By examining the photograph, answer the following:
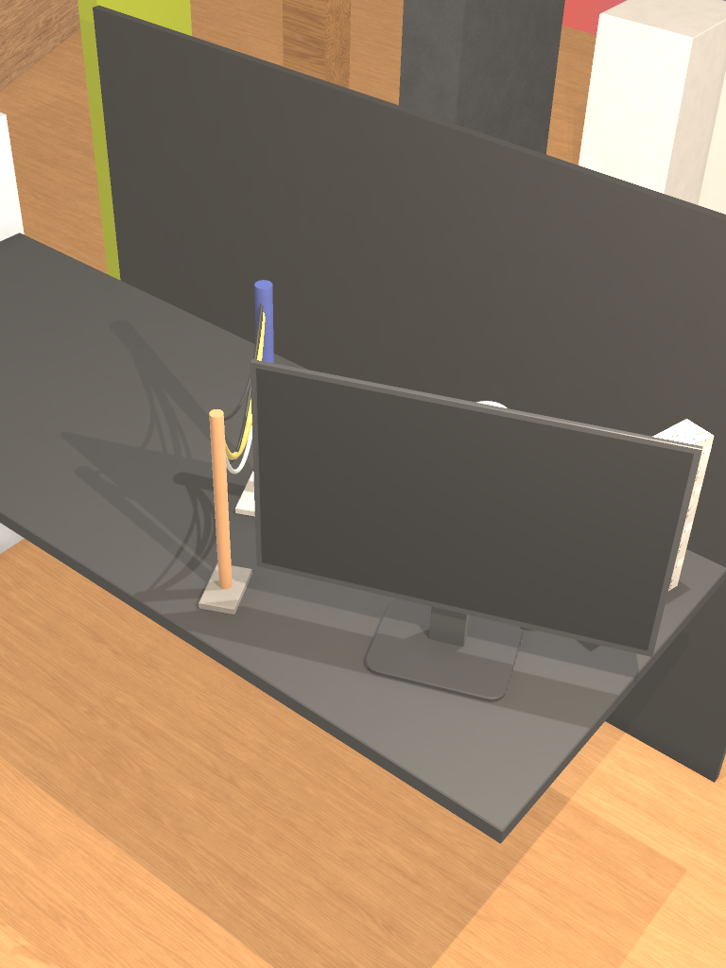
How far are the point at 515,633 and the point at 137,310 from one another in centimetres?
119.8

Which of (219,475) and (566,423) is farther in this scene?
(219,475)

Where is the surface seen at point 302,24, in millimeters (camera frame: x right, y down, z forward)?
(-160, -1207, 3387)

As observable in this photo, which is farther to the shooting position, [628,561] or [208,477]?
[208,477]

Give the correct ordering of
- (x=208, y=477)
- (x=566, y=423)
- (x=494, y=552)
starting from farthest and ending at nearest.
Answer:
(x=208, y=477)
(x=494, y=552)
(x=566, y=423)

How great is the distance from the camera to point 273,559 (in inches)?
78.23

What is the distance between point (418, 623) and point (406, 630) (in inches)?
1.03

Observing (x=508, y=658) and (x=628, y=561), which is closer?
(x=628, y=561)

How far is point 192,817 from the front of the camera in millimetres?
2778

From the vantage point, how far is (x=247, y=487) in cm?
227.8

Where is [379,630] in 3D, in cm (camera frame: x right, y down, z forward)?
(2.6, 22.8, 201.8)

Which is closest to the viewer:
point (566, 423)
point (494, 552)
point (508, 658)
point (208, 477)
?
point (566, 423)

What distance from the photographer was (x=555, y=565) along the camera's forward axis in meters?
1.829

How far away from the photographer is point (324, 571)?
77.58 inches

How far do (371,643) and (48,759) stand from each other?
1204mm

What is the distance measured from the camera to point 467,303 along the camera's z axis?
266.1 centimetres

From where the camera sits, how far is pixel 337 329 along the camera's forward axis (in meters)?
2.946

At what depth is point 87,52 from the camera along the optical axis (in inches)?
142.06

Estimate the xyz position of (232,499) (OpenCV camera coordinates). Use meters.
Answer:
(-0.231, 0.027, 2.274)

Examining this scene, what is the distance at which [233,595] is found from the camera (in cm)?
206.3

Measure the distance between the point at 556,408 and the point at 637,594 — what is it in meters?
0.887

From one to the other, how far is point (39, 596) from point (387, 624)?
153.4 cm

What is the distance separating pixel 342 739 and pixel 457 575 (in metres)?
0.293
